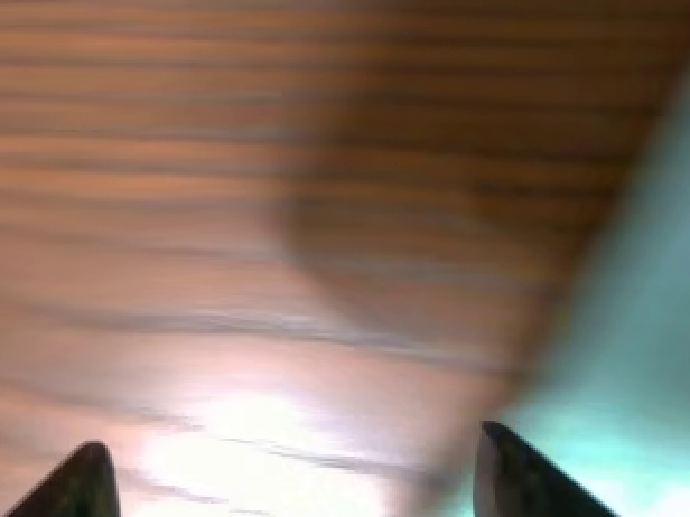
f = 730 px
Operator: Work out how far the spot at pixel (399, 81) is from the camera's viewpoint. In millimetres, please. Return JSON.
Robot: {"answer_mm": 133}
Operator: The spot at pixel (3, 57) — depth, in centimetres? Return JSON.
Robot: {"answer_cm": 14.1}
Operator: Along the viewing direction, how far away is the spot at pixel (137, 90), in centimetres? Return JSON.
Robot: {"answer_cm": 13.9}
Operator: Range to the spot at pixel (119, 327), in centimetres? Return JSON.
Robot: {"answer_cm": 14.8}
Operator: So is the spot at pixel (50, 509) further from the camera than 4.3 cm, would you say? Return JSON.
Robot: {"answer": true}
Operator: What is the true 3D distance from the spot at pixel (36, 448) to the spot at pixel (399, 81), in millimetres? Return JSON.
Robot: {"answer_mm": 109}
